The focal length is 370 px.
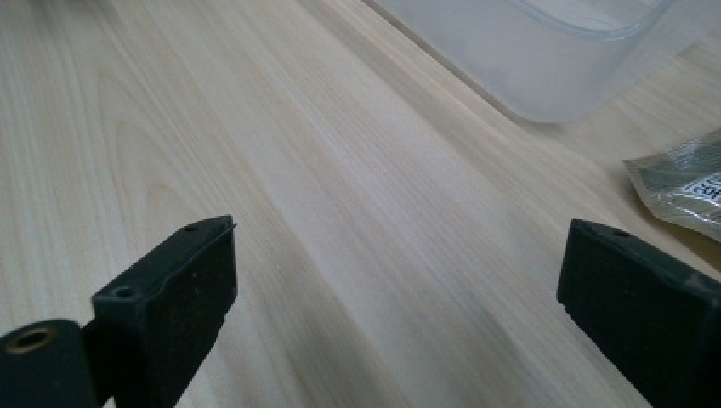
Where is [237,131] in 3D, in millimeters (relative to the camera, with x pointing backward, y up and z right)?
(-165, 32, -55)

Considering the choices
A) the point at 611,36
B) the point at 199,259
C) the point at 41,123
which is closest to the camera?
the point at 199,259

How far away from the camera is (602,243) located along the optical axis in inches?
3.08

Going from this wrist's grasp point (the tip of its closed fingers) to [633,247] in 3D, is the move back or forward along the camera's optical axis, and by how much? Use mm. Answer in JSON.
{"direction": "back", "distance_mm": 38}

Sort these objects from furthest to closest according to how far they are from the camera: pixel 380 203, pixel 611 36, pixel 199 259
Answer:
pixel 380 203 > pixel 611 36 > pixel 199 259

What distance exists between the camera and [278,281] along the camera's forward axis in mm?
129

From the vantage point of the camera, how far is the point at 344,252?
0.134m

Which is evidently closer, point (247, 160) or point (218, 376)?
point (218, 376)

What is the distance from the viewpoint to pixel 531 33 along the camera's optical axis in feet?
0.406

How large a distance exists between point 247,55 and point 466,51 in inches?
4.37

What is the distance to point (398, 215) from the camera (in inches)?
5.58

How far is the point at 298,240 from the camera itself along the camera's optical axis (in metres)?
0.137

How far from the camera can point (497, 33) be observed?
0.138 metres

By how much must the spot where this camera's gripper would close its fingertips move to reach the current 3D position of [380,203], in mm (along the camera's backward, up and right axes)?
(-32, 7, -1)

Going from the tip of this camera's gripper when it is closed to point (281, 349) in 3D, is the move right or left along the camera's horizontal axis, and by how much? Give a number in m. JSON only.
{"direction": "left", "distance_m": 0.034}

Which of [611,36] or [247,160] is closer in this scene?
[611,36]

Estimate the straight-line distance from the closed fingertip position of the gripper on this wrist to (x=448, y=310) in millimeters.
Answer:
37

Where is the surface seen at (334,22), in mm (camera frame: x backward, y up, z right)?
(-205, 101, -14)

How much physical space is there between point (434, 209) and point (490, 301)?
3.9 cm

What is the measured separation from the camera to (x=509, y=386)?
11.0 centimetres

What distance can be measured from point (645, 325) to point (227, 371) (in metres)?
0.109

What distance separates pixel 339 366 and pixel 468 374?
4.0cm

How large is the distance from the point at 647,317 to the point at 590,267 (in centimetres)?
1.6

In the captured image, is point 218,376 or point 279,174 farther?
point 279,174

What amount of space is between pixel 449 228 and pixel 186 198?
104 millimetres

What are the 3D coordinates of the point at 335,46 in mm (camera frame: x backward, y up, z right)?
(-194, 83, -13)

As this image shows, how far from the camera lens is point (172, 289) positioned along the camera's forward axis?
6.3 cm
